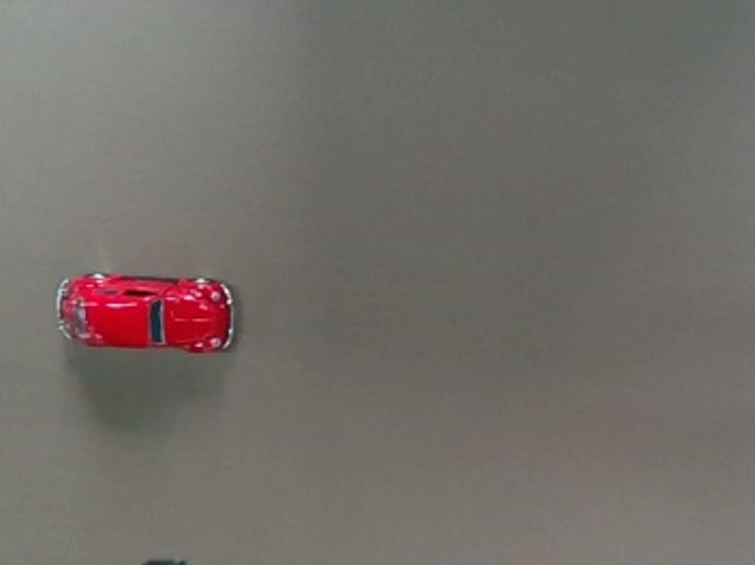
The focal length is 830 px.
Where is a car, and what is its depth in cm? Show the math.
Position in the image: (129, 311)
Opposite edges: (56, 307), (233, 317)
Apparent span = sqrt((233 - 56)**2 + (317 - 307)**2) = 177 px
Actual span ~ 10.5 cm
Distance from the camera = focal length * actual span / apparent span = 830 * 10.5 / 177 = 49.2 cm
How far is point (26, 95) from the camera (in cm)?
47.7
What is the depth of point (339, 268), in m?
0.49
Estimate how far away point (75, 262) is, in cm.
49.7
